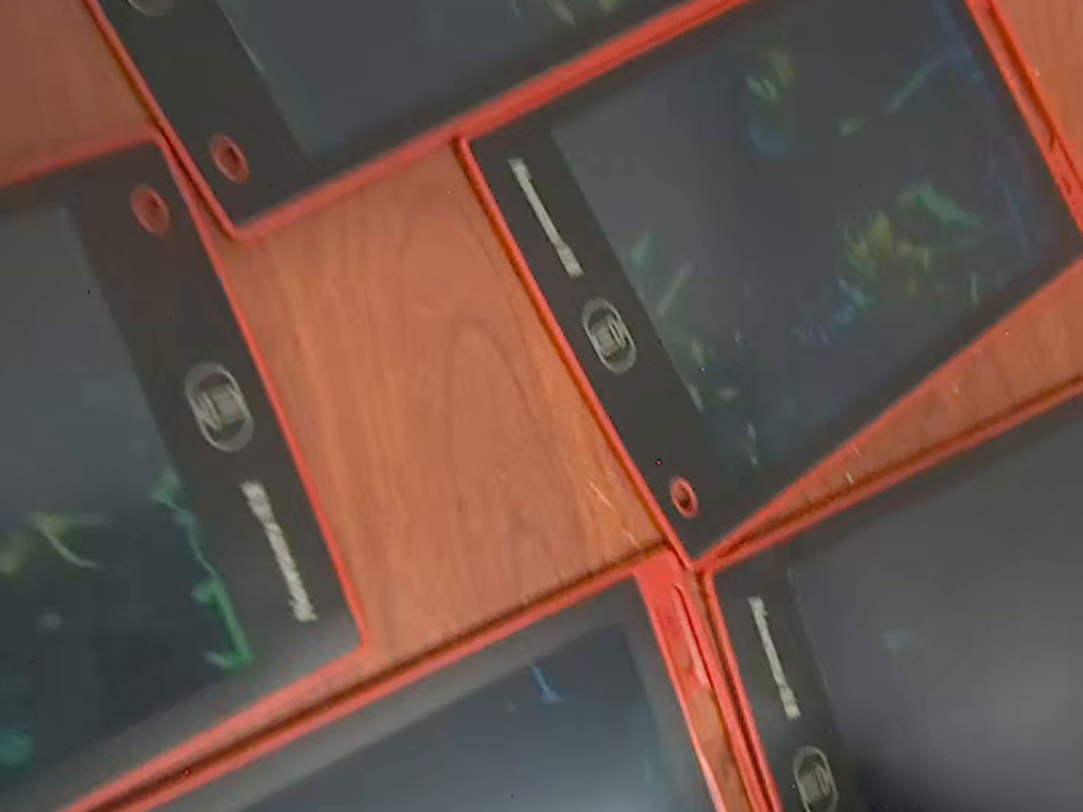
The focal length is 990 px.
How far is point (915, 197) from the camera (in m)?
0.355
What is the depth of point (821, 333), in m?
0.333
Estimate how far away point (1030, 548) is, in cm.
35.2
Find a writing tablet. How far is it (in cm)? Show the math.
Location: (796, 198)
Opposite edges: (697, 23), (900, 397)
Span in pixels = sqrt((900 - 697)**2 + (397 - 23)**2) = 426 px
Real span ~ 13.8 cm
Depth = focal length * real span / span in pixels = 990 * 13.8 / 426 = 32.1 cm
